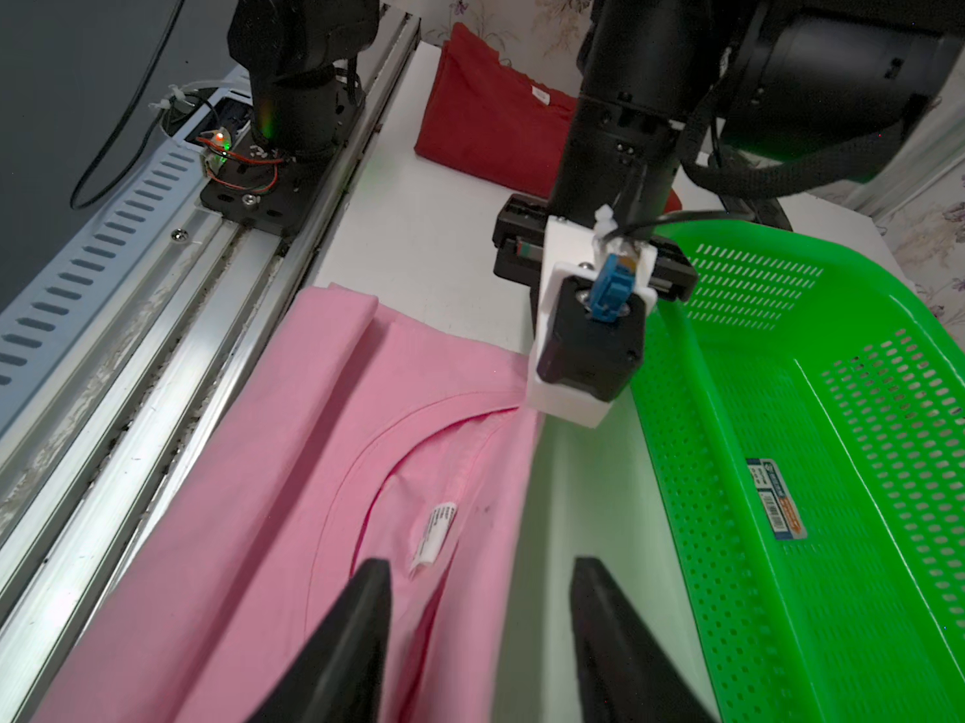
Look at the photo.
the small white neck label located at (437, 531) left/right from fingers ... left: 19 mm
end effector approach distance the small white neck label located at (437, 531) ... 98 mm
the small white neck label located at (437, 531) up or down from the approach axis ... down
